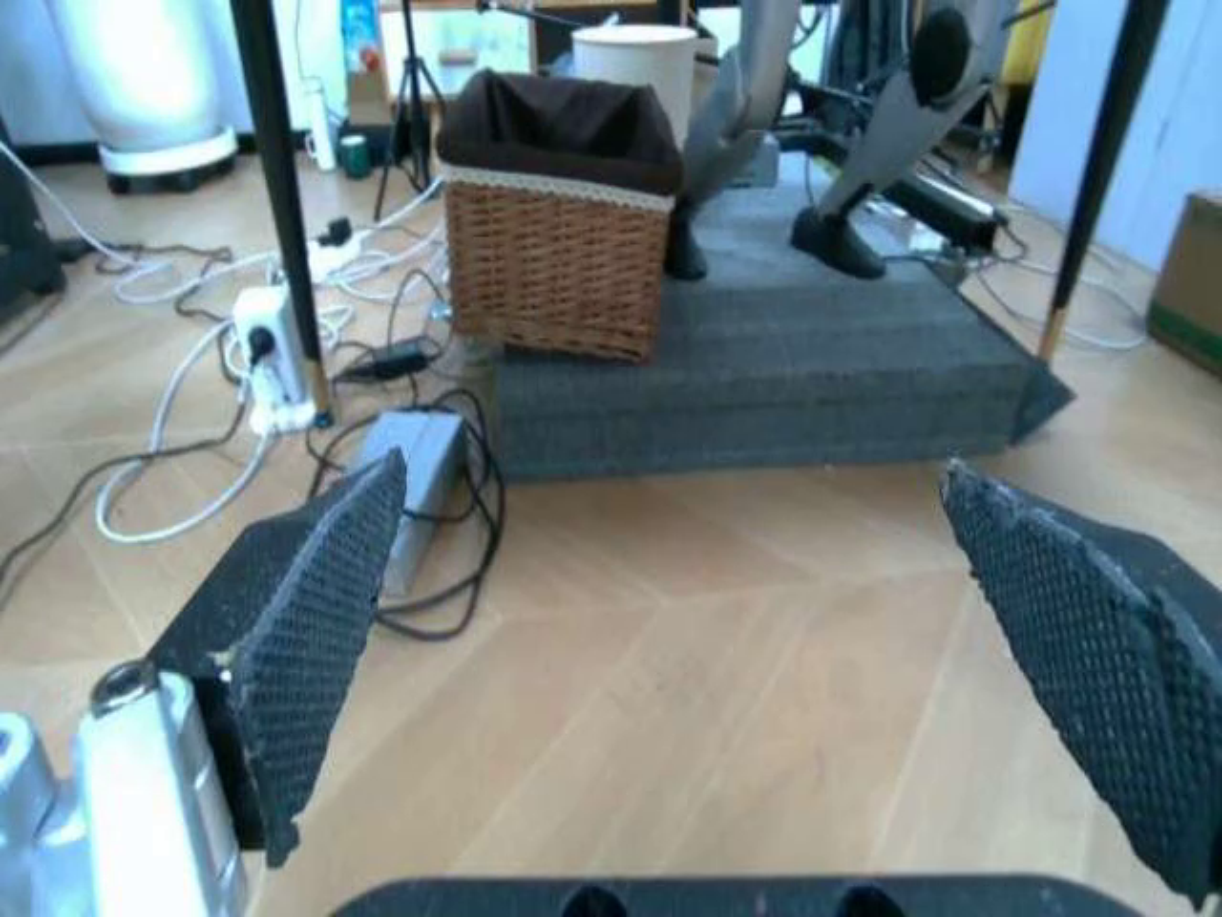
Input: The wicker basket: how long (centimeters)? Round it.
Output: Approximately 29 centimetres
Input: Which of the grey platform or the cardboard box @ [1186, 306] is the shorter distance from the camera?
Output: The grey platform
